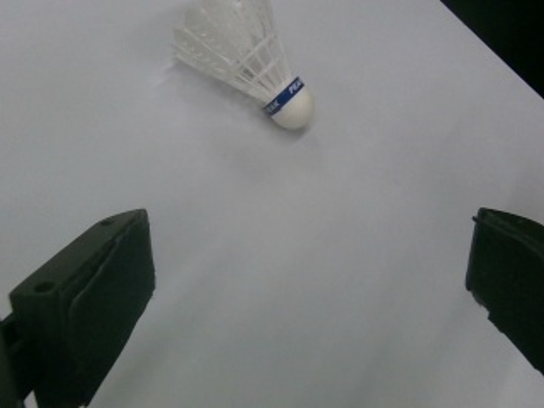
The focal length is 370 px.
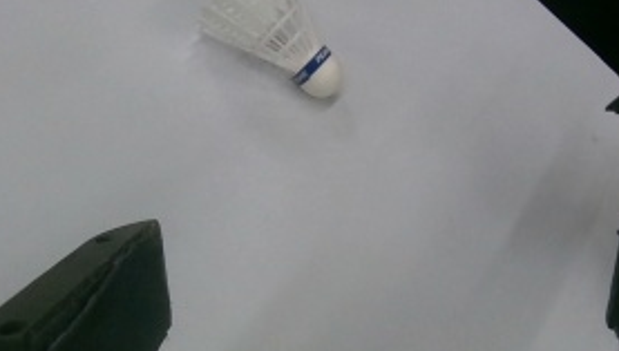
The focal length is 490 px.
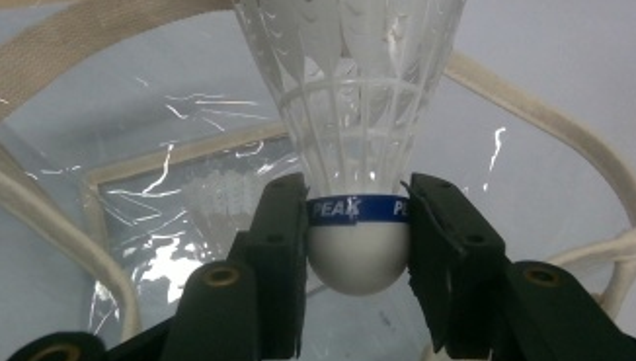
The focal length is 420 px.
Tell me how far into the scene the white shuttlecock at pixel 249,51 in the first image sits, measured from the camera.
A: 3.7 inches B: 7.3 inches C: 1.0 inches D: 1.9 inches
B
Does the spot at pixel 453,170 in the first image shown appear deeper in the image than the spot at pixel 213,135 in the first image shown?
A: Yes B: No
A
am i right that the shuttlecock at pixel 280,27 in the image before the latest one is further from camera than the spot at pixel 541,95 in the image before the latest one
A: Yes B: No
B
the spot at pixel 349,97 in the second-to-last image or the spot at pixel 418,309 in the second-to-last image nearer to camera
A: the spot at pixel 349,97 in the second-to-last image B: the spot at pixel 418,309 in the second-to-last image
B
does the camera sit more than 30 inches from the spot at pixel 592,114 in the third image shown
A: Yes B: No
B
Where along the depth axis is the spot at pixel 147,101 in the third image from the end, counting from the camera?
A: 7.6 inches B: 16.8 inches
A
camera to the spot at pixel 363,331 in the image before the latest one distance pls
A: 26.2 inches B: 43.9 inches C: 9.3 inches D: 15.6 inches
C
